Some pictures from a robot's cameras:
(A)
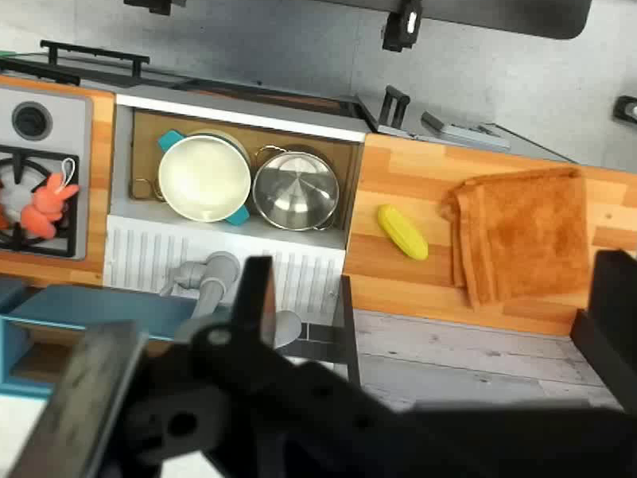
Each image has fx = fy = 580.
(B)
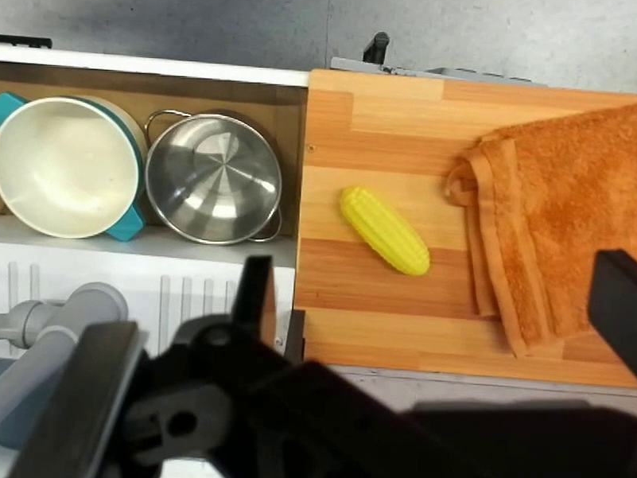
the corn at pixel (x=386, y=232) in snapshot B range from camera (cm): 45.5
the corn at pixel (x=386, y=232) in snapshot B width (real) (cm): 3.5
